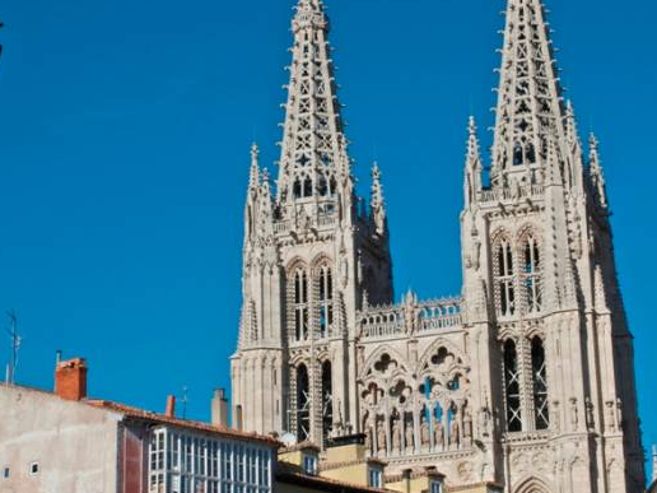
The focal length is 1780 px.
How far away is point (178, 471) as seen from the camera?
47.7 m

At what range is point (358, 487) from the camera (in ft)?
172

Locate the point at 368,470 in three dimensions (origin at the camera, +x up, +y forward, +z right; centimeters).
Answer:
(-759, 6035, 136)

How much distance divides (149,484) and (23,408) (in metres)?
4.68

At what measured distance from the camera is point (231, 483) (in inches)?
1924

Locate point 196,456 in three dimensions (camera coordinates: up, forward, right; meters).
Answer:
(-5.69, 48.33, -3.57)

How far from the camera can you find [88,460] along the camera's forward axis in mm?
47336

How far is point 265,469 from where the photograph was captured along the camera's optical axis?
164 ft

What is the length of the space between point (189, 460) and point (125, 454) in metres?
2.06

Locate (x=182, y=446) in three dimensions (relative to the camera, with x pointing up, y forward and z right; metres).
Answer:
(-5.38, 48.02, -3.92)

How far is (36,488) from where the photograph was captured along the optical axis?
4815 cm

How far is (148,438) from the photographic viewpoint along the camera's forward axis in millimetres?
47525

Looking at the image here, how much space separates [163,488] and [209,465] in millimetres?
1809

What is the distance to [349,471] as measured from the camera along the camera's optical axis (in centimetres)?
6192

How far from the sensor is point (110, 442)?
46.8 meters

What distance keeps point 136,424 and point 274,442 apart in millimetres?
4532
